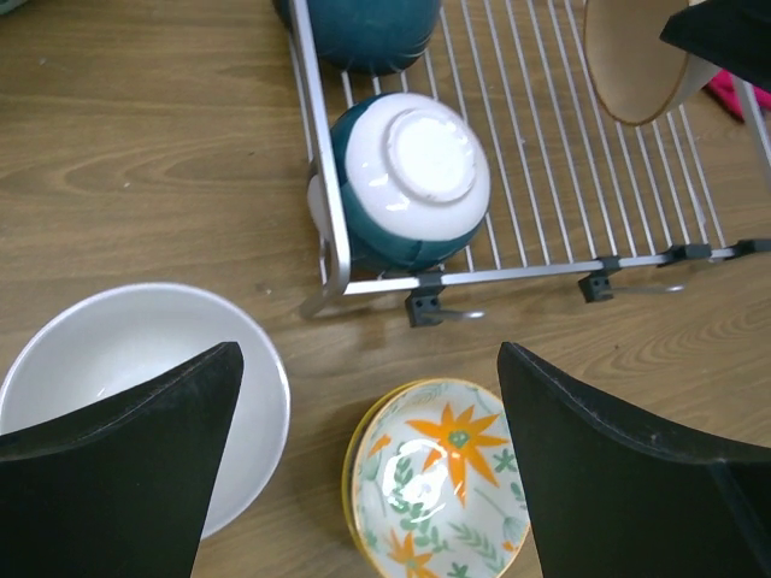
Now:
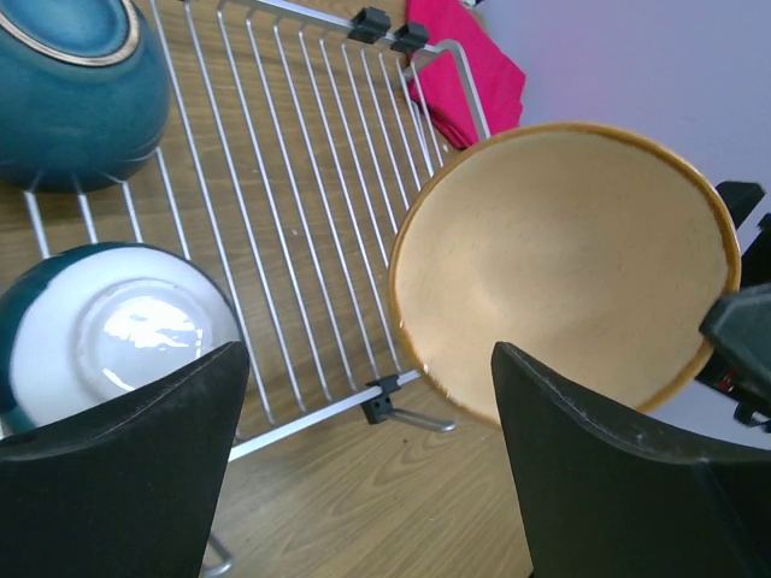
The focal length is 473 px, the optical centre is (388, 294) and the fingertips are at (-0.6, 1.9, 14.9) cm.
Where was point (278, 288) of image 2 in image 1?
[514, 185]
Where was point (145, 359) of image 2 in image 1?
[433, 154]
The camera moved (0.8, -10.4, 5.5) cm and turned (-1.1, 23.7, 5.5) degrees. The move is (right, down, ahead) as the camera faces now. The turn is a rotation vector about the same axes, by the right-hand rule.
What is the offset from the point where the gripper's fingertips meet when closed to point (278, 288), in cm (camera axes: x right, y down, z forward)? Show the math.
In image 1: (514, 185)
Lens distortion: small
With the camera's turn undone = (514, 185) rotated by (1.1, -23.7, -5.5) degrees = (304, 175)
Parallax in y = 175 − 288 = -113 px
Pixels from centre = 175 − 294 = -119 px
Depth = (focal length × move down − pixels from centre × move ahead) / parallax = (473 × (-10.4) − (-119) × 5.5) / (-113) = (-4919.2 − (-654.5)) / (-113) = -4264.7 / (-113) = 37.7 cm
Right of the camera = (x − centre x) × depth / focal length = (278 − 388) × 37.7 / 473 = -8.8 cm
Down from the camera = (y − centre y) × depth / focal length = (288 − 294) × 37.7 / 473 = -0.5 cm
From the fingertips = (right, down, depth) − fingertips = (-8.8, -0.5, 37.7) − (-0.6, 1.9, 14.9) = (-8.2, -2.4, 22.8) cm
Between the fingers? no
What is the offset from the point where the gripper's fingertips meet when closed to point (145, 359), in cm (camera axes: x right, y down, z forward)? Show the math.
In image 1: (433, 154)
Lens distortion: small
With the camera's turn undone = (433, 154) rotated by (1.1, -23.7, -5.5) degrees = (216, 142)
Parallax in y = 142 − 359 = -217 px
Pixels from centre = 142 − 294 = -152 px
Depth = (focal length × move down − pixels from centre × move ahead) / parallax = (473 × (-10.4) − (-152) × 5.5) / (-217) = (-4919.2 − (-836)) / (-217) = -4083.2 / (-217) = 18.8 cm
Right of the camera = (x − centre x) × depth / focal length = (145 − 388) × 18.8 / 473 = -9.7 cm
Down from the camera = (y − centre y) × depth / focal length = (359 − 294) × 18.8 / 473 = 2.6 cm
From the fingertips = (right, down, depth) − fingertips = (-9.7, 2.6, 18.8) − (-0.6, 1.9, 14.9) = (-9.1, 0.7, 3.9) cm
Between the fingers? no
